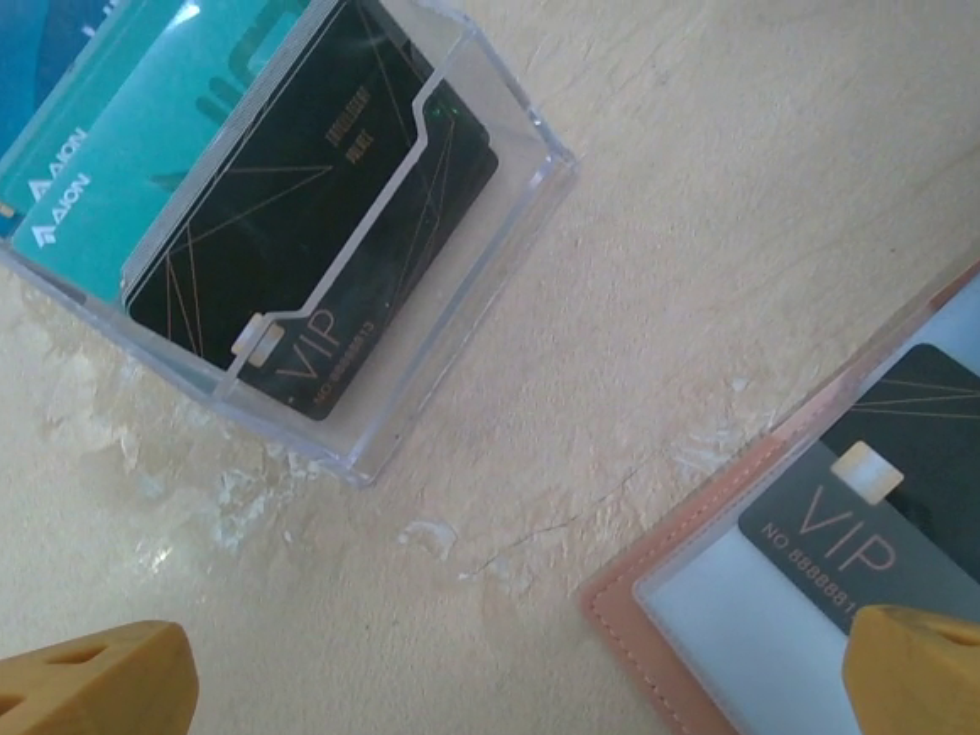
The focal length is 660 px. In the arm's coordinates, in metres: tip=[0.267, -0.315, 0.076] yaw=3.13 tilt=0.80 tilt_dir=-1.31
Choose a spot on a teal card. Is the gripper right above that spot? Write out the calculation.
Teal card: pixel (161, 137)
Going straight down, the gripper lands at: (581, 631)
Error right in the image ≈ -0.086 m
Error up in the image ≈ 0.109 m
Image right, in the arm's axes = (cos(yaw), sin(yaw)) = (cos(3.13), sin(3.13)) = (-1.000, 0.012)
Image up, in the arm's axes = (-sin(yaw), cos(yaw)) = (-0.012, -1.000)
Move = error right × image right + error up × image up = -0.086 × (-1.000, 0.012) + 0.109 × (-0.012, -1.000) = (0.085, -0.110) m
Goal = tip + move = (0.267, -0.315) + (0.085, -0.110) = (0.352, -0.425) m
Length of the move = √(0.085² + (-0.110)²) = 0.139 m
Lined up (within 0.02 m)? 0.139 ≥ 0.02, so no
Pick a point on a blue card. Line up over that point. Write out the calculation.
Blue card: pixel (24, 87)
Going straight down, the gripper lands at: (581, 631)
Error right in the image ≈ -0.118 m
Error up in the image ≈ 0.122 m
Image right, in the arm's axes = (cos(yaw), sin(yaw)) = (cos(3.13), sin(3.13)) = (-1.000, 0.012)
Image up, in the arm's axes = (-sin(yaw), cos(yaw)) = (-0.012, -1.000)
Move = error right × image right + error up × image up = -0.118 × (-1.000, 0.012) + 0.122 × (-0.012, -1.000) = (0.117, -0.123) m
Goal = tip + move = (0.267, -0.315) + (0.117, -0.123) = (0.384, -0.438) m
Length of the move = √(0.117² + (-0.123)²) = 0.170 m
Lined up to begin with (within 0.02 m)? 0.170 ≥ 0.02, so no
